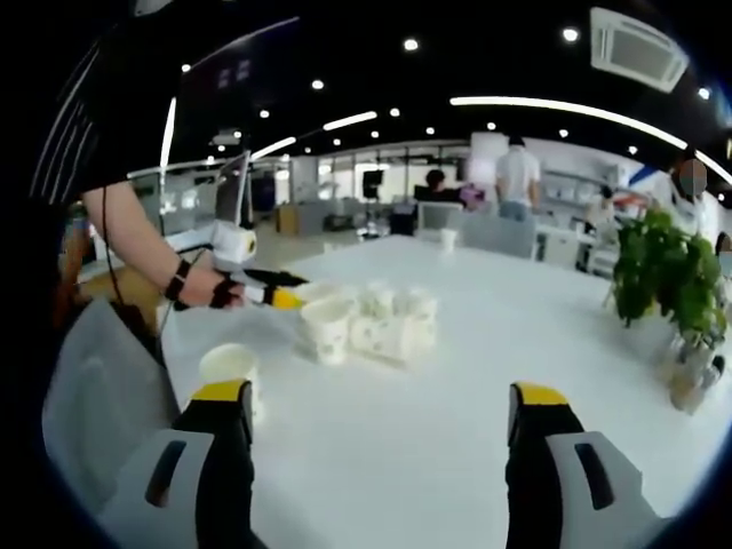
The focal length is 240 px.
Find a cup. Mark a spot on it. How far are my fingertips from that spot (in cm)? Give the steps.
Where the fingertips would meet: at (397, 377), depth ≈ 12.8 cm
Cup: at (326, 317), depth ≈ 34.7 cm
Ahead = object depth - fingertip depth = 34.7 - 12.8 = 21.9 cm
Right of the fingertips ≈ -8.6 cm
Down from the fingertips ≈ 0.2 cm
Distance = √(ahead² + right² + down²) = √(21.9² + (-8.6)² + 0.2²) = 23.5 cm
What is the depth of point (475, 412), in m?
0.252
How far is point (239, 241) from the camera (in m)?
0.336
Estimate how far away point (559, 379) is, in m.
0.278
